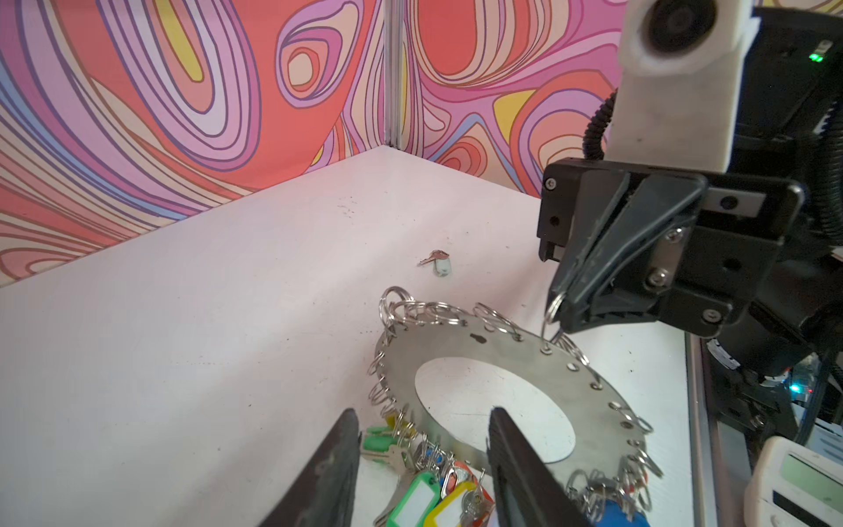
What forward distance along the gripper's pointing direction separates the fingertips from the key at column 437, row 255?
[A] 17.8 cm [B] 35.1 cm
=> B
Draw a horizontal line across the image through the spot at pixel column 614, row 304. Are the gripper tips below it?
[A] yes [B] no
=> A
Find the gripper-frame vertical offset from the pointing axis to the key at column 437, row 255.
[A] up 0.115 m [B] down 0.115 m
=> B
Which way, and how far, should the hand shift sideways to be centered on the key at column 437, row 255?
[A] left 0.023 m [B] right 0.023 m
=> B
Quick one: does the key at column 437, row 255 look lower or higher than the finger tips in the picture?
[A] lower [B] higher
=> B
